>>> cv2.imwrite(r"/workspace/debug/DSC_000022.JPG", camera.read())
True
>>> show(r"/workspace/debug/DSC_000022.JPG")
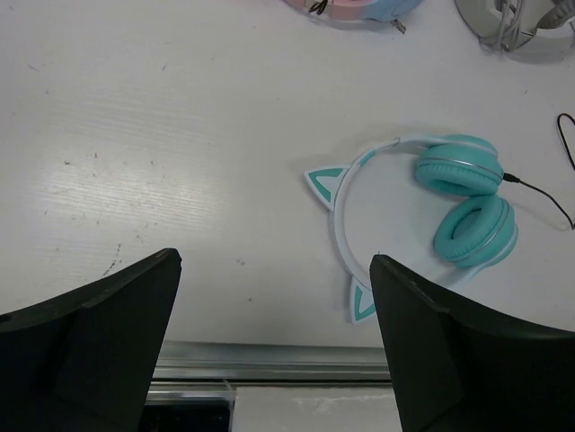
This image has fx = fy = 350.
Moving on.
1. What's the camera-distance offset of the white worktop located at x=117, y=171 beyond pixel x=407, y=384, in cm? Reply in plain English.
The depth gap between pixel x=407, y=384 and the farther white worktop located at x=117, y=171 is 23.4 centimetres.
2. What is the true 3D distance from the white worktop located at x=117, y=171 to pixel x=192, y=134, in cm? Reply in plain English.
The vector from the white worktop located at x=117, y=171 to pixel x=192, y=134 has a length of 8.1 centimetres.
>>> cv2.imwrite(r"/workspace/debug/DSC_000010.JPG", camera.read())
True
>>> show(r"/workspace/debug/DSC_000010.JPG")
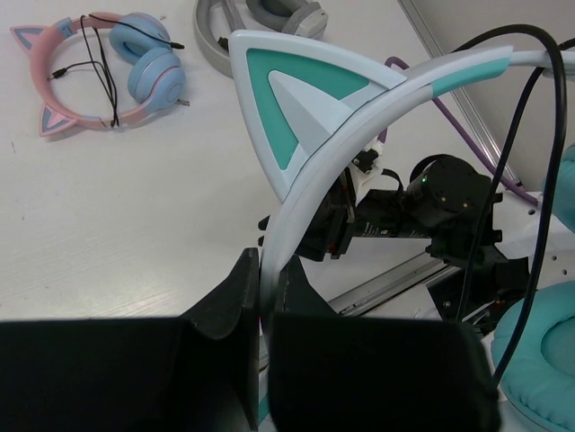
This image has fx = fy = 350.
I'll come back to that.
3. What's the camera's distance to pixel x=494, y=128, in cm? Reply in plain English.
The camera sees pixel x=494, y=128 at a depth of 75.2 centimetres.
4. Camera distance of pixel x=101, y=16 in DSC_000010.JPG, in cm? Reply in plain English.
The range from the camera to pixel x=101, y=16 in DSC_000010.JPG is 51.0 centimetres.
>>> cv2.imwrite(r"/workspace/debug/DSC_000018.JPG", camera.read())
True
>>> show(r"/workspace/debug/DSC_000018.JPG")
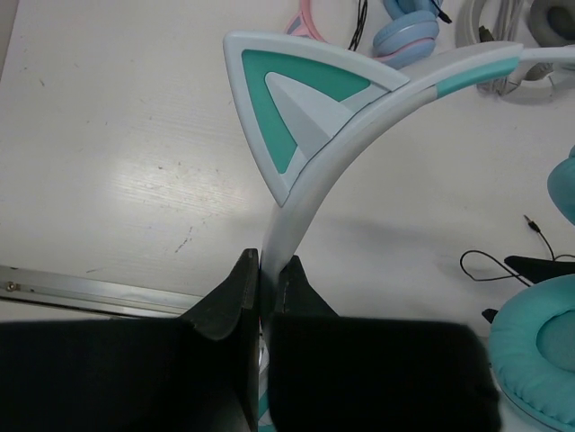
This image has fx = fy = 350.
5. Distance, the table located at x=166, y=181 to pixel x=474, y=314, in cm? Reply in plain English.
From the table located at x=166, y=181 to pixel x=474, y=314 it is 50.1 centimetres.
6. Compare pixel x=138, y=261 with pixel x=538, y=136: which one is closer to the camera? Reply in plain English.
Of pixel x=138, y=261 and pixel x=538, y=136, nearest the camera position is pixel x=138, y=261.
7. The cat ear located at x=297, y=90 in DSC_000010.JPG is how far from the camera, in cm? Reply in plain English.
Seen from the camera, the cat ear located at x=297, y=90 in DSC_000010.JPG lies at a depth of 10.5 centimetres.
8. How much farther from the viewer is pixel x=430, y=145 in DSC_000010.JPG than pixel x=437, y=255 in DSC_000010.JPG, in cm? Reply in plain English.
Depth-wise, pixel x=430, y=145 in DSC_000010.JPG exceeds pixel x=437, y=255 in DSC_000010.JPG by 28.8 centimetres.
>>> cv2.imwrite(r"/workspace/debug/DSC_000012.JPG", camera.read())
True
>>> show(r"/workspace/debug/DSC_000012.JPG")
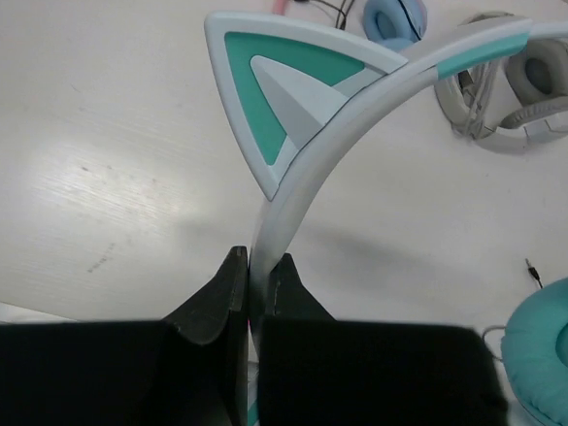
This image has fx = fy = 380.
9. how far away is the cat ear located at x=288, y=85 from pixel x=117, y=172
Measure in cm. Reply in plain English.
The 3D distance between pixel x=117, y=172 and the cat ear located at x=288, y=85 comes to 37.9 centimetres.
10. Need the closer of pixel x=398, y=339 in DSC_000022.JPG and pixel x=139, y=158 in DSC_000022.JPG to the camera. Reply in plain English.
Of pixel x=398, y=339 in DSC_000022.JPG and pixel x=139, y=158 in DSC_000022.JPG, the lower depth value goes to pixel x=398, y=339 in DSC_000022.JPG.
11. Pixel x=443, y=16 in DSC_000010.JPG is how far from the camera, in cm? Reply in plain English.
Pixel x=443, y=16 in DSC_000010.JPG lies at roughly 78.4 centimetres from the camera.
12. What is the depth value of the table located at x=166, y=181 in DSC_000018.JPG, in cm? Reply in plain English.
The estimated depth of the table located at x=166, y=181 in DSC_000018.JPG from the camera is 47.3 centimetres.
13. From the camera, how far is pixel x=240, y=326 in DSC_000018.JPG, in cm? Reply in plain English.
Pixel x=240, y=326 in DSC_000018.JPG is at a depth of 7.1 centimetres.
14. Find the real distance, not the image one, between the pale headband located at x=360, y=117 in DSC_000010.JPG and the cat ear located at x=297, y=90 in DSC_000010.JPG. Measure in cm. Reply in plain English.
The direct distance between the pale headband located at x=360, y=117 in DSC_000010.JPG and the cat ear located at x=297, y=90 in DSC_000010.JPG works out to 2.0 centimetres.
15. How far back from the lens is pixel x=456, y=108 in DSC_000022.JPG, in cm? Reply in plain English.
Pixel x=456, y=108 in DSC_000022.JPG lies at roughly 43.7 centimetres from the camera.
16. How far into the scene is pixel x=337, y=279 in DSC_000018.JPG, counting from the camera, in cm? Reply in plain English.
Pixel x=337, y=279 in DSC_000018.JPG has a depth from the camera of 51.0 centimetres.
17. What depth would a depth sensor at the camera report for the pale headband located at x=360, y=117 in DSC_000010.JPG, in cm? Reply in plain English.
The range from the camera to the pale headband located at x=360, y=117 in DSC_000010.JPG is 10.5 centimetres.
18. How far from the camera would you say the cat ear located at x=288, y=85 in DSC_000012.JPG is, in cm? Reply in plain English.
The picture puts the cat ear located at x=288, y=85 in DSC_000012.JPG at a depth of 10.6 centimetres.
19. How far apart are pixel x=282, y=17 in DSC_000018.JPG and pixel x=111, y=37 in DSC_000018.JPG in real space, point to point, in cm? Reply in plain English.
The distance separating pixel x=282, y=17 in DSC_000018.JPG and pixel x=111, y=37 in DSC_000018.JPG is roughly 23.6 centimetres.
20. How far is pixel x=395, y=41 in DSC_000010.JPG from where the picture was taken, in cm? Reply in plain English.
The depth of pixel x=395, y=41 in DSC_000010.JPG is 74.9 centimetres.
